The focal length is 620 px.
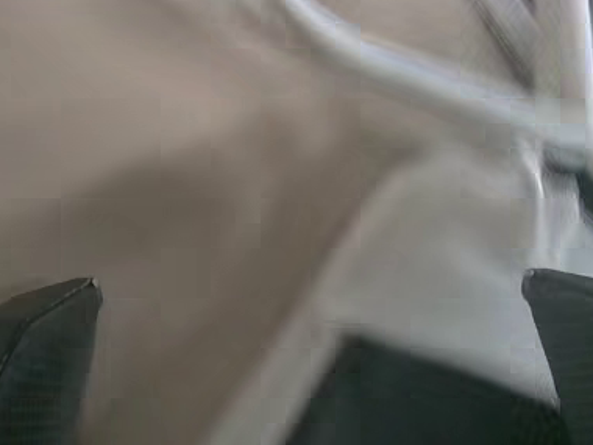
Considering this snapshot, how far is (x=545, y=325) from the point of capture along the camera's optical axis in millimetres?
99

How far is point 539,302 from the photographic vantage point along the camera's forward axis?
10.2 cm

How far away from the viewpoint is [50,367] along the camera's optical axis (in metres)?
0.07

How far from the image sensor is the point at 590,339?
82 millimetres

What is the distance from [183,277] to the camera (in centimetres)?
11.6

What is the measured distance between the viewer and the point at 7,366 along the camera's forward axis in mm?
64

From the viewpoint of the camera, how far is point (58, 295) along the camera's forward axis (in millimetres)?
82

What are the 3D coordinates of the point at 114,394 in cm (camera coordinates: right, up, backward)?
(-2.8, -2.7, -9.3)

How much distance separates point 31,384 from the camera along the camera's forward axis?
6.9 cm

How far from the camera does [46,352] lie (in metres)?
0.07
